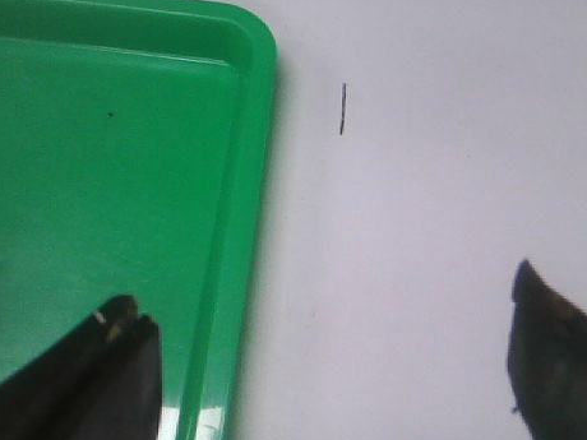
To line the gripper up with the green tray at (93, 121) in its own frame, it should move 134 mm to the left and 34 mm down.
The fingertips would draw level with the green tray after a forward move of 251 mm.
